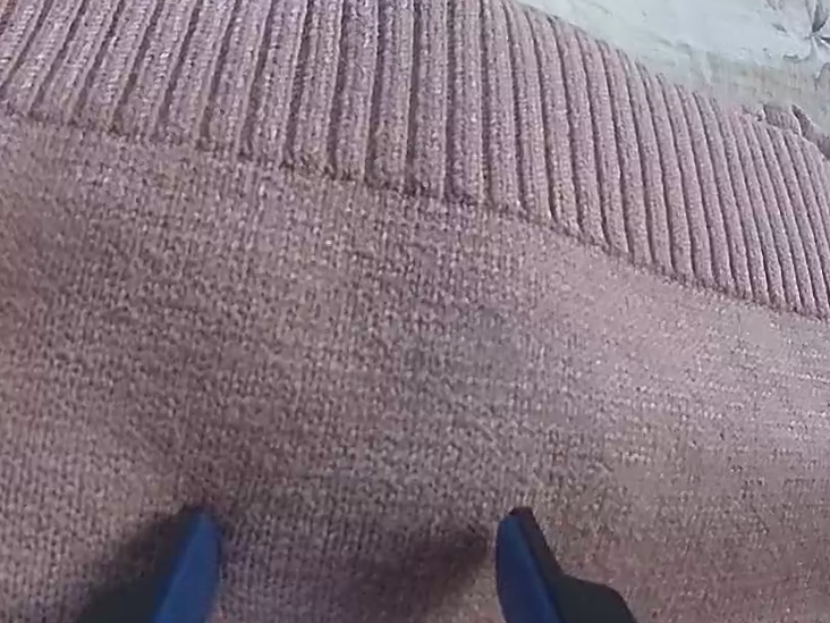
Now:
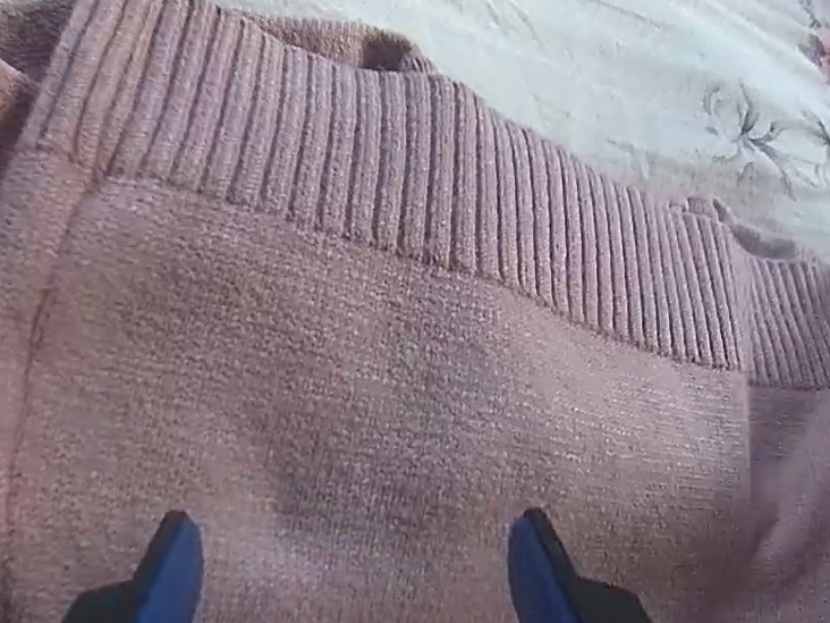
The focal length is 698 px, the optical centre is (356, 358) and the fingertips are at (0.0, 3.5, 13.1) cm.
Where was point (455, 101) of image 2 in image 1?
out of view
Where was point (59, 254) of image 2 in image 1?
out of view
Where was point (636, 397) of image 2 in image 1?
[729, 363]
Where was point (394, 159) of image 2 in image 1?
[360, 56]
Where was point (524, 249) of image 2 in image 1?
[557, 168]
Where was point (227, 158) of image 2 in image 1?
[114, 75]
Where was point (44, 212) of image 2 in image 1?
out of view
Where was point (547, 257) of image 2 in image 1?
[592, 178]
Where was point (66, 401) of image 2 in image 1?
out of view
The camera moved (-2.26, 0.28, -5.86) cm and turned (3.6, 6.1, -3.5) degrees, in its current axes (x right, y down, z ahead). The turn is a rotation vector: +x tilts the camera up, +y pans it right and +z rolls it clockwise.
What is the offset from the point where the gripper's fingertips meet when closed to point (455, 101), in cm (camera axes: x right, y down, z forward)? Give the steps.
Same point in image 1: out of view, so can't triangulate
Depth ≈ 22.6 cm
Right of the camera ≈ 3.4 cm
Down from the camera ≈ -8.8 cm
Offset = (right, down, depth) − fingertips = (3.4, -8.8, 22.6) − (0.0, 3.5, 13.1) = (3.4, -12.3, 9.5) cm
Would the fingertips close on that exact spot? no
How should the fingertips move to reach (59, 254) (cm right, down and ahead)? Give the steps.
Same point in image 1: out of view, so can't triangulate
Depth ≈ 15.5 cm
Right of the camera ≈ -7.1 cm
Down from the camera ≈ -2.5 cm
Offset = (right, down, depth) − fingertips = (-7.1, -2.5, 15.5) − (0.0, 3.5, 13.1) = (-7.1, -6.0, 2.4) cm
Would the fingertips close on that exact spot? no
